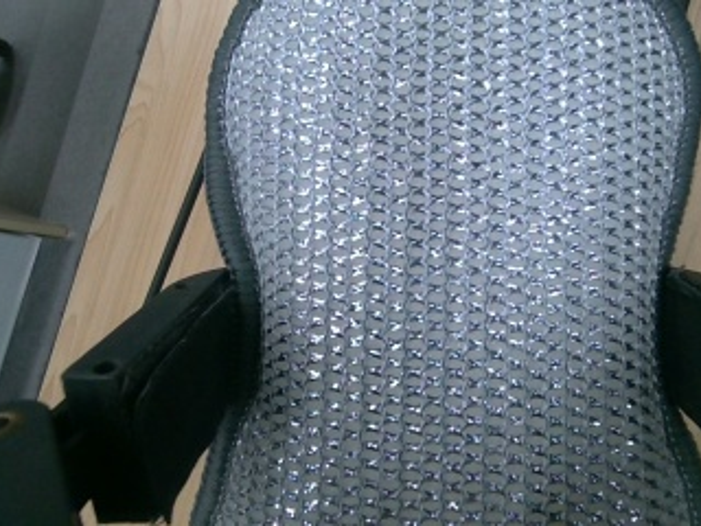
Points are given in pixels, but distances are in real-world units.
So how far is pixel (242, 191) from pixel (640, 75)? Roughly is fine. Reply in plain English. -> They're about 7 centimetres apart.
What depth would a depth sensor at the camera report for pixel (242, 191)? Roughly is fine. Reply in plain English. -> Around 9 centimetres.
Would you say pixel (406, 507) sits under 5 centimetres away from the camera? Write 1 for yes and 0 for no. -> 0
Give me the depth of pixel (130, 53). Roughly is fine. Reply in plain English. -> It's roughly 130 centimetres from the lens.
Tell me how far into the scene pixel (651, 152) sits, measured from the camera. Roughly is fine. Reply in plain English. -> Somewhere near 8 centimetres.
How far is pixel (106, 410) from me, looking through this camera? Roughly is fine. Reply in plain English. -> Approximately 6 centimetres.
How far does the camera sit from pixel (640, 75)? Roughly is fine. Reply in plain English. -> I'd say 8 centimetres.
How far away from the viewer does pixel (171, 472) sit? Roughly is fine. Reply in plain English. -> Somewhere near 7 centimetres.
